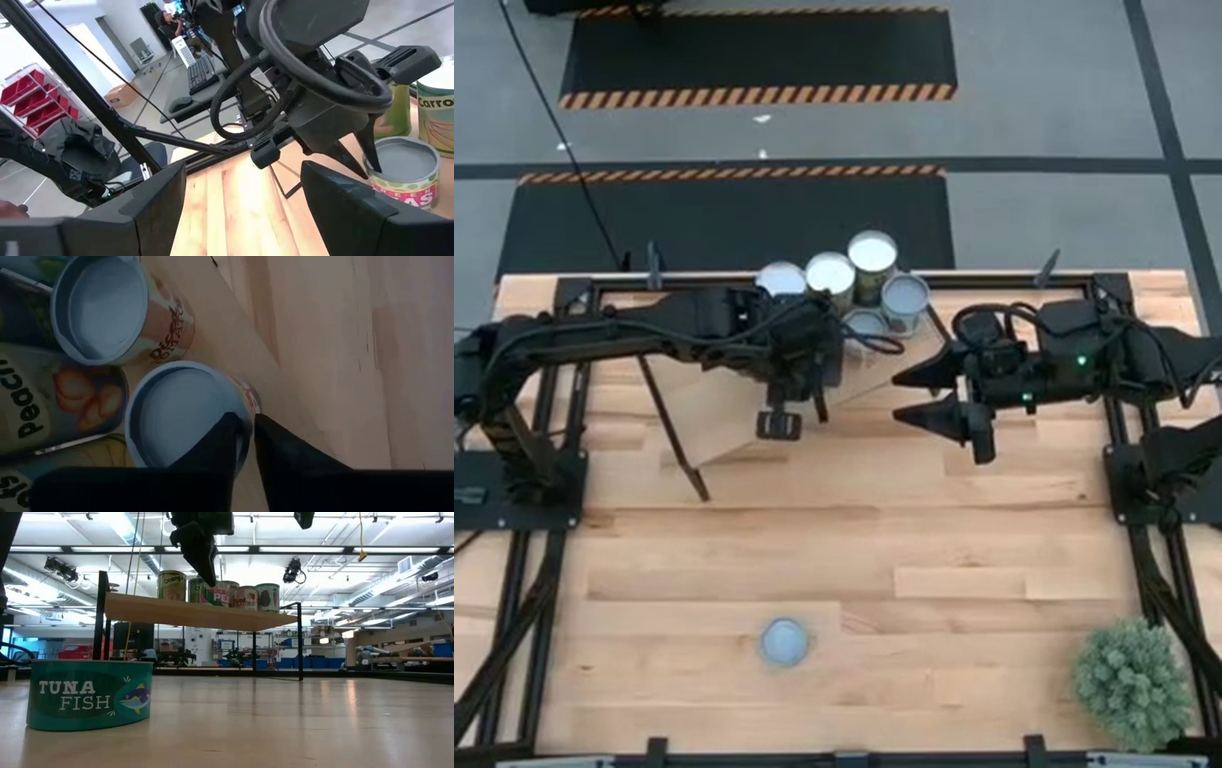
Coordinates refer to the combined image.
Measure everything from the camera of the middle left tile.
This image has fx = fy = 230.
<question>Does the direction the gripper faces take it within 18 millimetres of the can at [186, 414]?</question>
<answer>no</answer>
